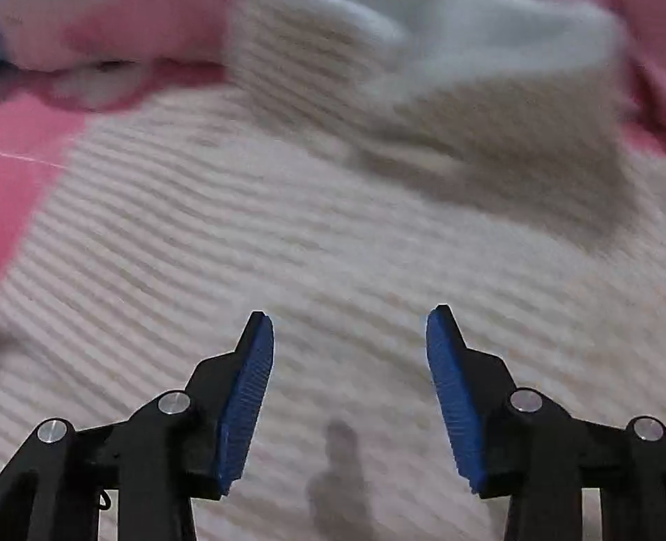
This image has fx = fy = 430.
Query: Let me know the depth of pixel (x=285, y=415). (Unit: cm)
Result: 17 centimetres.
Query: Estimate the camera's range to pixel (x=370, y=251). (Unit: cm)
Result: 21 centimetres.
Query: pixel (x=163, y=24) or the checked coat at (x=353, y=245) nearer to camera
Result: The checked coat at (x=353, y=245).
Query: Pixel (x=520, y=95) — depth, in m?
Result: 0.19 metres.
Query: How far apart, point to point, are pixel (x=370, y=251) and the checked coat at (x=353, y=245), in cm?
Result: 1 centimetre.
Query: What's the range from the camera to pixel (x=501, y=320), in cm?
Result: 18 centimetres.
